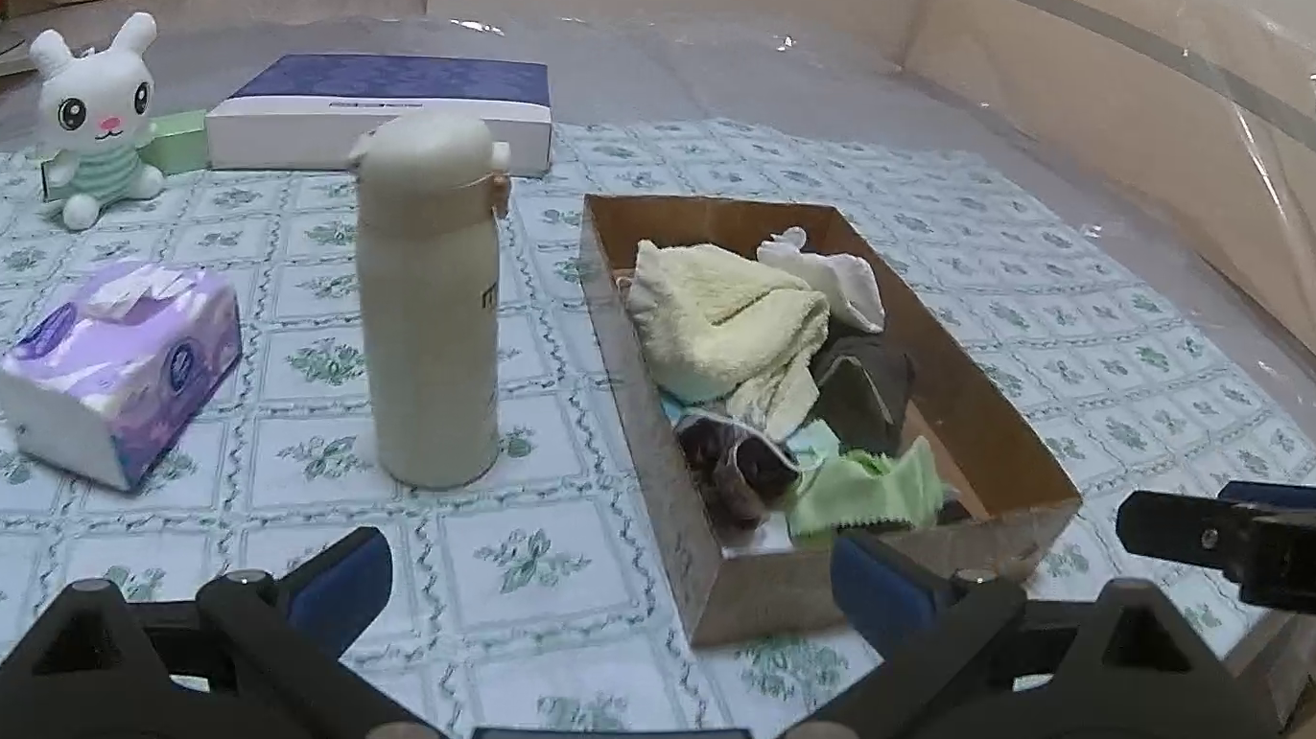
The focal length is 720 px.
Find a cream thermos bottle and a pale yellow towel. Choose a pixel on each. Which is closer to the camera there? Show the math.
Cream thermos bottle: at (432, 173), depth ≈ 27.4 cm
Pale yellow towel: at (730, 329), depth ≈ 41.4 cm
Comparison: 27.4 < 41.4
Closer to the camera: cream thermos bottle
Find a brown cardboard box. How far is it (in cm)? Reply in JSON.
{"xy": [730, 592], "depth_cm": 28.2}
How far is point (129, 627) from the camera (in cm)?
6.9
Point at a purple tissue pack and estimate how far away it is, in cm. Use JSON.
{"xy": [106, 381], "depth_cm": 29.1}
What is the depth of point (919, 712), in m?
0.061
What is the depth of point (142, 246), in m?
0.508
